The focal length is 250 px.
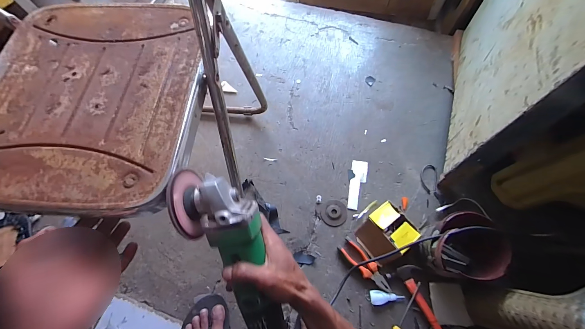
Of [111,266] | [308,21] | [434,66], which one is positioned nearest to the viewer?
[111,266]

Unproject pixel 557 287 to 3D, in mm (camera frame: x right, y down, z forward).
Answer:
(887, 413, 841)

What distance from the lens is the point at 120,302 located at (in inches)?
24.76

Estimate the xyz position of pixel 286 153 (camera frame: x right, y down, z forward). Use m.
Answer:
(-0.017, -0.035, 0.789)

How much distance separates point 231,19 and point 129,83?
79.6 centimetres

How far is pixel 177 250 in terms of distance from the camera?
696mm

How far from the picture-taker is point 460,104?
2.358 ft

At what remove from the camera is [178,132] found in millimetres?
356

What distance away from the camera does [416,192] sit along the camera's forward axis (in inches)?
28.87

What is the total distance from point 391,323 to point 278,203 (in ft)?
1.344

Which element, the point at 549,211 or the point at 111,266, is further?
the point at 549,211

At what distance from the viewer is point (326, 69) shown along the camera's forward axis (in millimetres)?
916

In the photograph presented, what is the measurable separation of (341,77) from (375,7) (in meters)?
0.526

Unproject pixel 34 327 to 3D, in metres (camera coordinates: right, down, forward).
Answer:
(-0.272, 0.172, 0.265)

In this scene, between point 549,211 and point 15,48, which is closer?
point 15,48

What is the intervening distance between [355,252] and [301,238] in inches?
5.85

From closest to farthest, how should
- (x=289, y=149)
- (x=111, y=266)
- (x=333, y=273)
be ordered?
(x=111, y=266) → (x=333, y=273) → (x=289, y=149)

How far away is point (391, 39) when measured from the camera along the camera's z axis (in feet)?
3.159

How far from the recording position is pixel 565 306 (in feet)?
1.373

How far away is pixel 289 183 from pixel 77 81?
0.521 meters

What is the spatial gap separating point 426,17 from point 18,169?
1.419 metres

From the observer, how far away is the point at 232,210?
0.324m

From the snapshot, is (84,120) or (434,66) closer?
(84,120)
